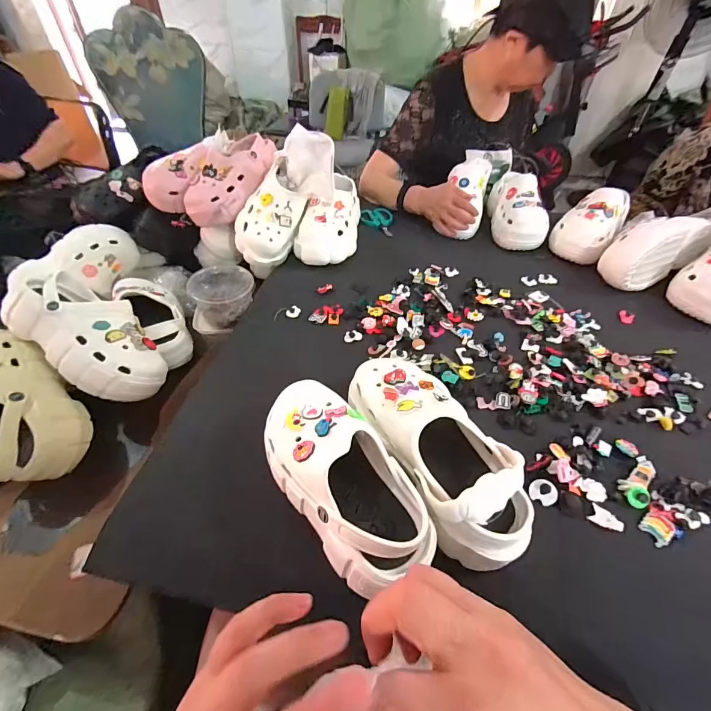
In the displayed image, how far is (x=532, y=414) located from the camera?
0.507 m

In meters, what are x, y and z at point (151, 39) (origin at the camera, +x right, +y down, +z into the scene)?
(-0.807, -1.249, 1.442)

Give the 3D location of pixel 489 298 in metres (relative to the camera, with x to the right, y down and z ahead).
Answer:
(0.250, -0.106, 0.678)

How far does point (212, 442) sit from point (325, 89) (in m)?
2.274

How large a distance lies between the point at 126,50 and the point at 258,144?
1.205 meters

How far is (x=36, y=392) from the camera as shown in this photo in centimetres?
50.4

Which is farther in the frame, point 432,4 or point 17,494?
point 432,4

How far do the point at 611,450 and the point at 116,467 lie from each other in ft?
2.277

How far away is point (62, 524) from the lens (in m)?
0.490

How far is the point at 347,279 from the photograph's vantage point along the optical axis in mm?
729

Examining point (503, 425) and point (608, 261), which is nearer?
point (503, 425)

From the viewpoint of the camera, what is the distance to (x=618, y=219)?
783 millimetres

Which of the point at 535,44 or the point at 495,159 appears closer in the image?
the point at 535,44

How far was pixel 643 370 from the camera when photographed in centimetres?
55.5

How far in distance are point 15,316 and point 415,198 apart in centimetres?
77.1

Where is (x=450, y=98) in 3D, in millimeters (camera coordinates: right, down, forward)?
(239, -647, 919)

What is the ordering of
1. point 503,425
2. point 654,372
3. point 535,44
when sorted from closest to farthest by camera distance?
1. point 503,425
2. point 654,372
3. point 535,44

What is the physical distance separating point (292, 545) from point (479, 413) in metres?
0.296

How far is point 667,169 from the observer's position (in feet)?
3.841

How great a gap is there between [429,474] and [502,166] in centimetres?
97.8

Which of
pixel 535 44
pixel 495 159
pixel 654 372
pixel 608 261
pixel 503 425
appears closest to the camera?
pixel 503 425

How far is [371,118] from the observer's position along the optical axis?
2145 mm

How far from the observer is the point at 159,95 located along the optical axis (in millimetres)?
1551
